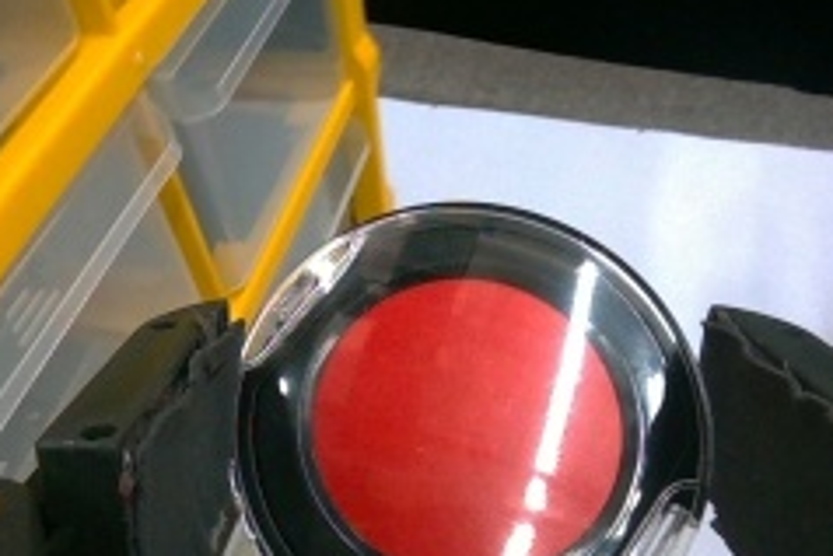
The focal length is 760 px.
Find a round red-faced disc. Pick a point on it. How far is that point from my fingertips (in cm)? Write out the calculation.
Where the fingertips would meet: pixel (463, 346), depth ≈ 11.2 cm
Round red-faced disc: pixel (463, 393), depth ≈ 8.5 cm
Ahead = object depth − fingertip depth = 8.5 − 11.2 = -2.7 cm
Right of the fingertips ≈ -0.2 cm
Down from the fingertips ≈ 0.5 cm
Straight-line distance = √(ahead² + right² + down²) = √((-2.7)² + (-0.2)² + 0.5²) = 2.8 cm
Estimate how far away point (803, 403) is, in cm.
7.5
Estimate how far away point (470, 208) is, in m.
0.09
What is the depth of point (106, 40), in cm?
16.0
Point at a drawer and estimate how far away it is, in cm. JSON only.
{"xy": [232, 47], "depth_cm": 19.0}
